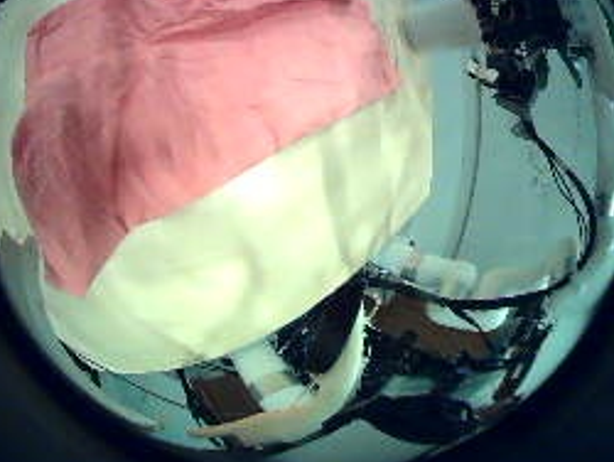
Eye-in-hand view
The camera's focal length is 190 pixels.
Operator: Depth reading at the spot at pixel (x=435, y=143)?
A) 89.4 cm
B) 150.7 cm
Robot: A) 89.4 cm
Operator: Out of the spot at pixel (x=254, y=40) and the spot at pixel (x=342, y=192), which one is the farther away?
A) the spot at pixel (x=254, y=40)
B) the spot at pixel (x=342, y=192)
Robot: B) the spot at pixel (x=342, y=192)
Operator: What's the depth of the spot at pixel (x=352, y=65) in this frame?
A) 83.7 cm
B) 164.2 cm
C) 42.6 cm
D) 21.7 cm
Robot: D) 21.7 cm
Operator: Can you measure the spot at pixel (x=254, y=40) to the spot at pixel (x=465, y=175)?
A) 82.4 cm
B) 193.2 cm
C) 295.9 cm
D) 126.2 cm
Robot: D) 126.2 cm
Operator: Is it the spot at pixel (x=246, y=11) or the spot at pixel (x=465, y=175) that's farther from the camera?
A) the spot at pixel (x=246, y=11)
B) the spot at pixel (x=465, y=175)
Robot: B) the spot at pixel (x=465, y=175)
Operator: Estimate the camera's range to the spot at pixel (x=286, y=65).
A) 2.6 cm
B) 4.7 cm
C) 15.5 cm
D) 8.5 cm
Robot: C) 15.5 cm
